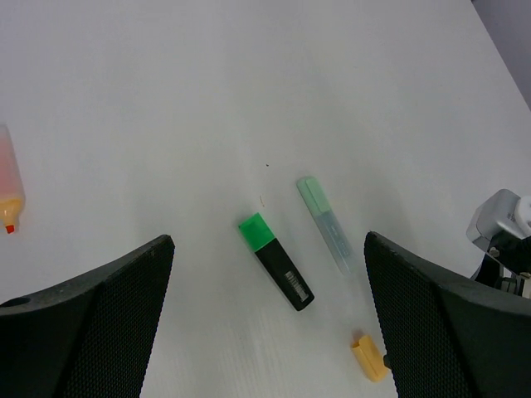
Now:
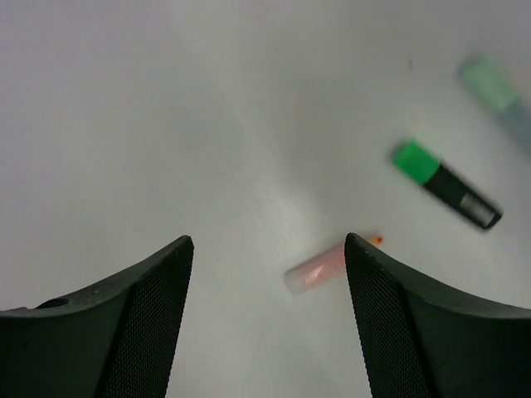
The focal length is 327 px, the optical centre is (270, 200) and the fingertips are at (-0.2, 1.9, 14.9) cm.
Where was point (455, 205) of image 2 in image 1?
[278, 277]
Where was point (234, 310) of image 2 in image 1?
out of view
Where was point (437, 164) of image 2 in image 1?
[273, 237]
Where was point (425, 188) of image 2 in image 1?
[257, 256]
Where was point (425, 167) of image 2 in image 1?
[262, 236]
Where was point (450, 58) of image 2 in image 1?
[292, 169]
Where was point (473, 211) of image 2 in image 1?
[293, 285]
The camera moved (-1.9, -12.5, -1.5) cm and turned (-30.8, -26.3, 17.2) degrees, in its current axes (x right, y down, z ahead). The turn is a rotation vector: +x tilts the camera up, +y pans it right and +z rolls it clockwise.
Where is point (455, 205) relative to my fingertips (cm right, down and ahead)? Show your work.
In image 1: (278, 277)
Lens distortion: small
Corrected for the turn = (278, 277) rotated by (30.8, 26.3, -17.2) degrees = (444, 60)
Parallax in y = 60 - 205 = -145 px
Pixels from centre = 60 - 200 = -140 px
Depth = (focal length * move down - pixels from centre * move ahead) / parallax = (327 * (-12.5) - (-140) * (-1.5)) / (-145) = (-4087.5 - 210) / (-145) = -4297.5 / (-145) = 29.6 cm
Right of the camera ~ 16.9 cm
Down from the camera ~ 0.5 cm
Offset = (right, down, depth) - fingertips = (16.9, 0.5, 29.6) - (-0.2, 1.9, 14.9) = (17.1, -1.4, 14.7) cm
Between the fingers? no
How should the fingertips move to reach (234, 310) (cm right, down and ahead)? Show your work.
In image 1: out of view, so can't triangulate
Estimated depth ~ 35.5 cm
Right of the camera ~ -3.9 cm
Down from the camera ~ 12.1 cm
Offset = (right, down, depth) - fingertips = (-3.9, 12.1, 35.5) - (-0.2, 1.9, 14.9) = (-3.7, 10.2, 20.6) cm
Between the fingers? no
